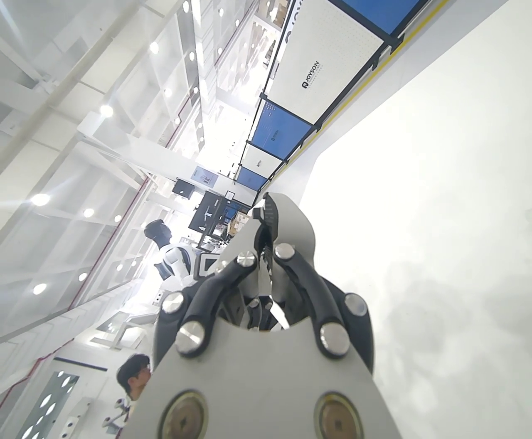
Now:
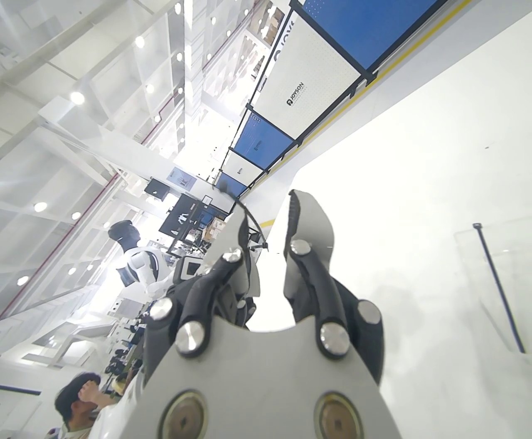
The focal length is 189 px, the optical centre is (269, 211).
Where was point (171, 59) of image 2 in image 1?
[184, 59]
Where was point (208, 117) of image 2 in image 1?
[224, 113]
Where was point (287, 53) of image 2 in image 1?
[299, 32]
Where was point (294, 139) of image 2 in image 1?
[312, 123]
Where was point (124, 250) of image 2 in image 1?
[159, 247]
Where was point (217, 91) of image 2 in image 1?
[231, 85]
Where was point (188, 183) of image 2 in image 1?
[210, 180]
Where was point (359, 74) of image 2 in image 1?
[381, 41]
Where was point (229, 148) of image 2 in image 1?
[247, 141]
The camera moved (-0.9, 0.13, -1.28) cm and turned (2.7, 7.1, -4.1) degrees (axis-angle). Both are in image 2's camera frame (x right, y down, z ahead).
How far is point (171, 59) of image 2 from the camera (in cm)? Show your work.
Same point in image 1: (184, 59)
Lens distortion: small
With the camera's turn undone = (184, 59) rotated by (-2.7, -7.1, 4.1) degrees = (169, 58)
Parallax in x = 169 - 171 = -2 px, too small to triangulate
Depth ≈ 439.7 cm
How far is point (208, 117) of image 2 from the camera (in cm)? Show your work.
Same point in image 1: (224, 113)
Lens distortion: small
With the camera's turn undone = (224, 113) rotated by (-2.7, -7.1, 4.1) degrees = (207, 117)
Parallax in x = 207 - 208 = -1 px, too small to triangulate
Depth ≈ 574.9 cm
